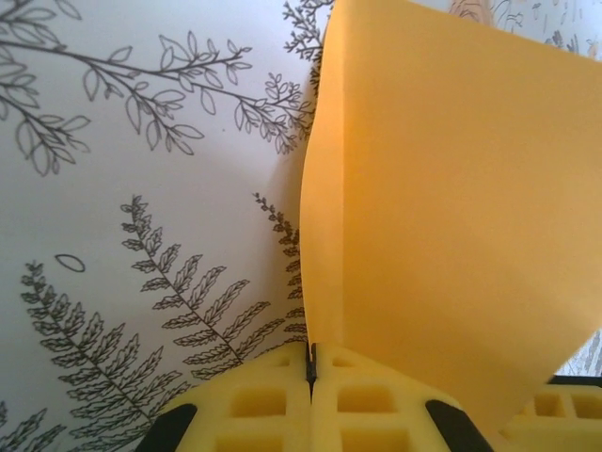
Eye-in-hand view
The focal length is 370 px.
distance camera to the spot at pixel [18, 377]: 6cm
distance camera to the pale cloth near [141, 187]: 7cm
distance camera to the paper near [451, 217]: 10cm
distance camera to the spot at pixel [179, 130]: 7cm
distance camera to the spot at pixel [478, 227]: 10cm
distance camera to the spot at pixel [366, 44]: 10cm
